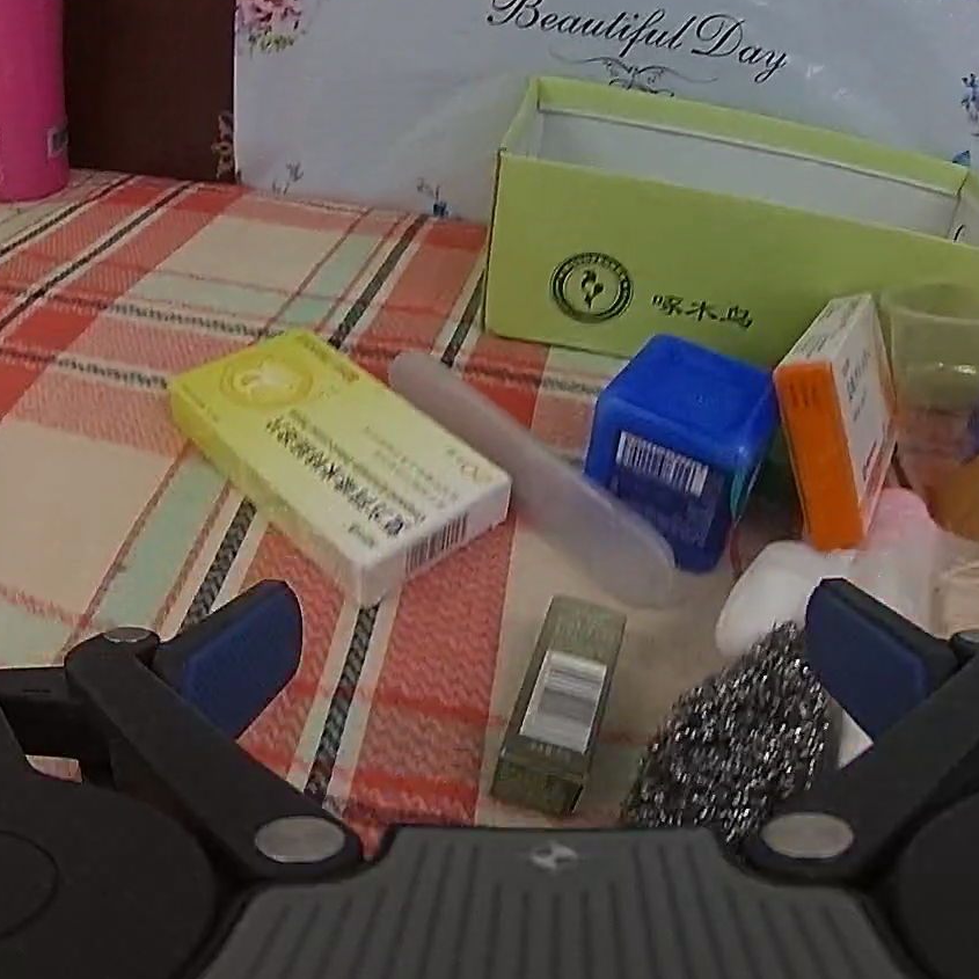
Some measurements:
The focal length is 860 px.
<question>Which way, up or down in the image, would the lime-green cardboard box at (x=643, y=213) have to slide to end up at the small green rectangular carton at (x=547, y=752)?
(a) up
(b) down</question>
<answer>(b) down</answer>
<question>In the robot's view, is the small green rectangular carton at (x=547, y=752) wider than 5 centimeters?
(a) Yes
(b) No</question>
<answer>(b) No</answer>
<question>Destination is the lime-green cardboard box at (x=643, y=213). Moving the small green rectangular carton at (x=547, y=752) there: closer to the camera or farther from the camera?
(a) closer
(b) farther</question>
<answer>(b) farther</answer>
